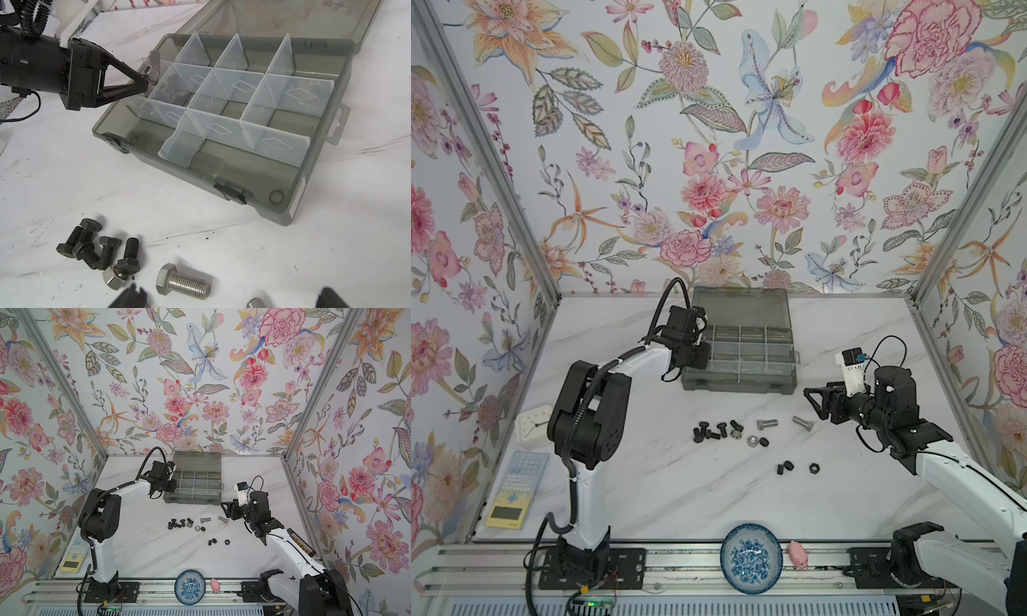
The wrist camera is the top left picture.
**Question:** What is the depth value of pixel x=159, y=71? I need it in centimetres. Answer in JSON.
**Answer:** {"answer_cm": 39.0}

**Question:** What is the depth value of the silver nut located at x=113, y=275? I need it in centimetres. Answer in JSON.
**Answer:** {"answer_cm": 26.9}

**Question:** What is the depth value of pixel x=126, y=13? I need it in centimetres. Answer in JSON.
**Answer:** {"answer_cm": 68.5}

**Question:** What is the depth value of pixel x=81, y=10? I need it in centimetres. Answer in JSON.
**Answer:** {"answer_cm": 27.5}

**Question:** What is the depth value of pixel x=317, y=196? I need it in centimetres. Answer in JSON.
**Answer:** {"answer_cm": 24.2}

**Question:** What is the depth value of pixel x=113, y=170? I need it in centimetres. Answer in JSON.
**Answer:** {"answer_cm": 38.9}

